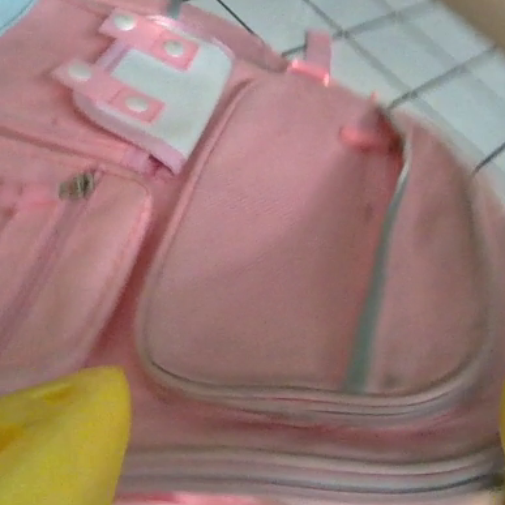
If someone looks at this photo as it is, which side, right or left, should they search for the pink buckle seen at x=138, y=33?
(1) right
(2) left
(2)
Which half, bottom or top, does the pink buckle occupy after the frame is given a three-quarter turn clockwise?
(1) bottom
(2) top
(1)
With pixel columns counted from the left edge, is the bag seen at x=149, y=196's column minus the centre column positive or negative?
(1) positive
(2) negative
(2)
